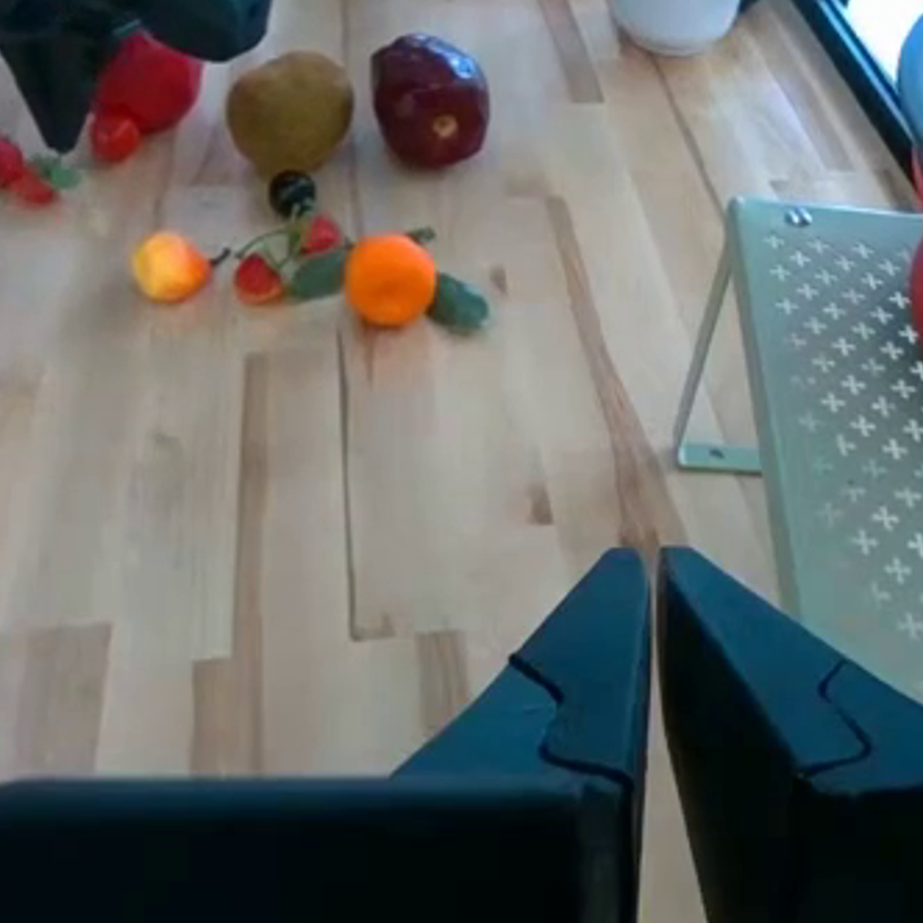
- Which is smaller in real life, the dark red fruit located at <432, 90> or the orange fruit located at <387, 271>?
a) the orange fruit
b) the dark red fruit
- a
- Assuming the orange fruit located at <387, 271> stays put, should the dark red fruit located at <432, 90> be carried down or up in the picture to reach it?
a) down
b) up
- a
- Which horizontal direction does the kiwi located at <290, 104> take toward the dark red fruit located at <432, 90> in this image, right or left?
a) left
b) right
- b
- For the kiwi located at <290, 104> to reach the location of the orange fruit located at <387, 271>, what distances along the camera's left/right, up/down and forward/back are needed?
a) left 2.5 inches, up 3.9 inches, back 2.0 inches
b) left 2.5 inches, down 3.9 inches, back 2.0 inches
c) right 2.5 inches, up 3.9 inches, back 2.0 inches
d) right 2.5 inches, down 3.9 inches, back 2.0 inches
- d
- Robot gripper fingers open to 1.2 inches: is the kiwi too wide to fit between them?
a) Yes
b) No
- a
